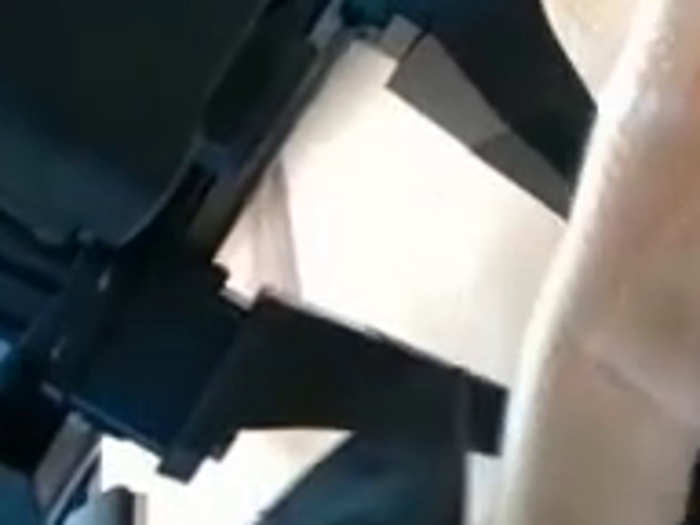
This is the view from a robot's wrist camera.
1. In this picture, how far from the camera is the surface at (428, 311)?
Around 0.270 metres.
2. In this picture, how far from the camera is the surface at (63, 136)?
Around 0.119 metres.
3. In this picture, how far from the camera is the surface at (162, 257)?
Around 0.168 metres.
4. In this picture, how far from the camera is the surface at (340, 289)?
Around 0.305 metres.
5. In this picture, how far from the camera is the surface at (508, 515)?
Around 0.084 metres.
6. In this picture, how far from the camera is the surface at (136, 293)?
Around 0.168 metres.
